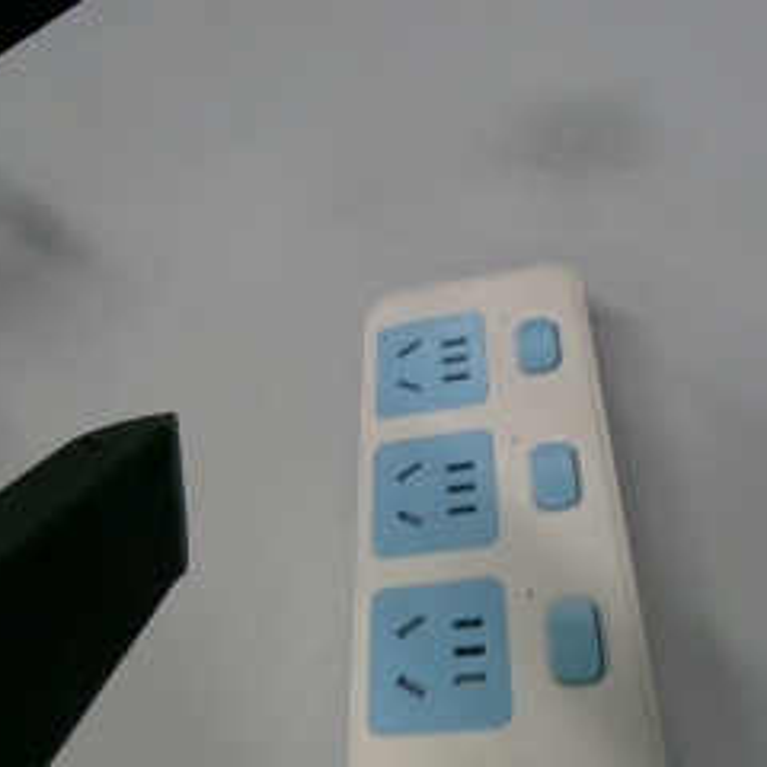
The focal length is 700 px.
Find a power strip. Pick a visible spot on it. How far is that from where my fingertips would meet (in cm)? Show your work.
Where the fingertips would meet: pixel (501, 423), depth ≈ 11.2 cm
Power strip: pixel (490, 528), depth ≈ 17.9 cm
Forward = object depth - fingertip depth = 17.9 - 11.2 = 6.7 cm
Right of the fingertips ≈ 0.3 cm
Down from the fingertips ≈ 3.1 cm
Total distance = √(forward² + right² + down²) = √(6.7² + 0.3² + 3.1²) = 7.4 cm
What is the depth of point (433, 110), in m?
0.33
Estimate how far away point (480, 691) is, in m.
0.16
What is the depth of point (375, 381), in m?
0.21
